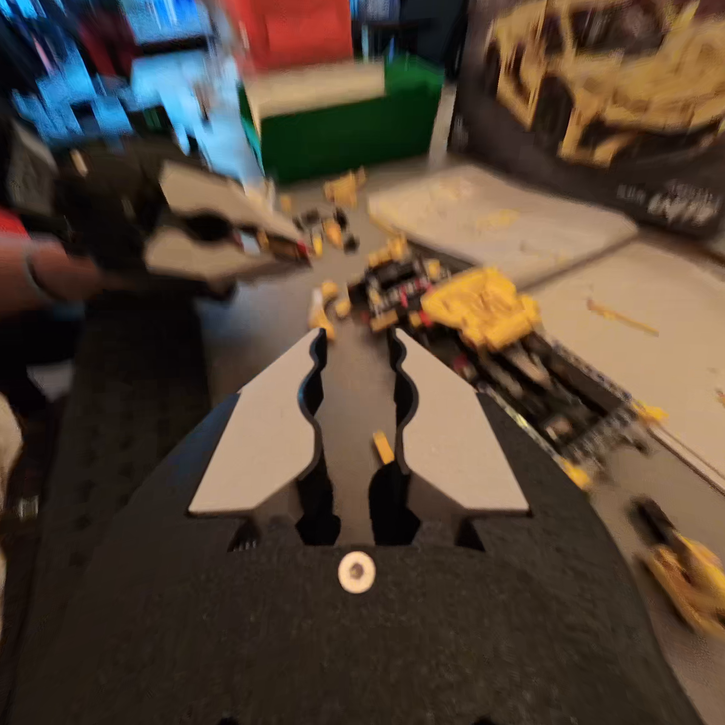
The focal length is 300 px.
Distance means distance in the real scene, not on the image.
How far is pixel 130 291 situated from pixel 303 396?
305 mm

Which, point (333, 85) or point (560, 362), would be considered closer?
point (560, 362)

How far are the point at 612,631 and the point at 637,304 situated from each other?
1.059ft

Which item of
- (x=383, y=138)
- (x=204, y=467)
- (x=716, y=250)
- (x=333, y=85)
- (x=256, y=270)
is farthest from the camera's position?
(x=333, y=85)

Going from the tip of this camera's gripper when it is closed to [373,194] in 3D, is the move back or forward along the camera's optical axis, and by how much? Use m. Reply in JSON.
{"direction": "forward", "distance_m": 0.296}

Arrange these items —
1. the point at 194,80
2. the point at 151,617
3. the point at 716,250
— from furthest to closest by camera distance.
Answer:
the point at 194,80
the point at 716,250
the point at 151,617

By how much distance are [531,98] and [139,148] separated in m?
0.46

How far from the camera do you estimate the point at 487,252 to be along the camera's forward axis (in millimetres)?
307

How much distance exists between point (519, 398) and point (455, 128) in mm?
505

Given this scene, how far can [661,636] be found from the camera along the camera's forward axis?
0.15 metres

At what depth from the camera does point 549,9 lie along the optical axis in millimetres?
342

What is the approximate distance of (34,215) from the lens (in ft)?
0.59

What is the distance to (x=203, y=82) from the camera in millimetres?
806

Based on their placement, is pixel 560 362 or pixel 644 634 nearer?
pixel 644 634

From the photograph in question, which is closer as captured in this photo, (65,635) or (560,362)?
(65,635)

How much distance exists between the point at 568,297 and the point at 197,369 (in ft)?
1.10

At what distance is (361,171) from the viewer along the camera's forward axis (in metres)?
0.46

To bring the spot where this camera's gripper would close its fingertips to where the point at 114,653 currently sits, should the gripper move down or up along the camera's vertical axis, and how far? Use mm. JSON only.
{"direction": "down", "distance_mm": 55}

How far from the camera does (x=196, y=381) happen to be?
9.54 inches

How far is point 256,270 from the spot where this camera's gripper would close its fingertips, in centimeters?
8.6

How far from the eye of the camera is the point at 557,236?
32.8 cm

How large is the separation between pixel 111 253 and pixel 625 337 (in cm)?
38.3

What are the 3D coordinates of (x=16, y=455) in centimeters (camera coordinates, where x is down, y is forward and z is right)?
(7.7, 25.2, -28.6)

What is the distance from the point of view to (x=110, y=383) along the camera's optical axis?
235 mm

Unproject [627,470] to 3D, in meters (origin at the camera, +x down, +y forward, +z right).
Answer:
(0.069, 0.195, 0.170)

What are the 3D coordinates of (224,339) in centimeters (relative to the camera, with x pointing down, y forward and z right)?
(-2.2, 28.6, -13.0)

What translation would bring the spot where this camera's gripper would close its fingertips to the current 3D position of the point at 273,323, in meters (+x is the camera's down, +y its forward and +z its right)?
(-0.023, 0.144, -0.086)
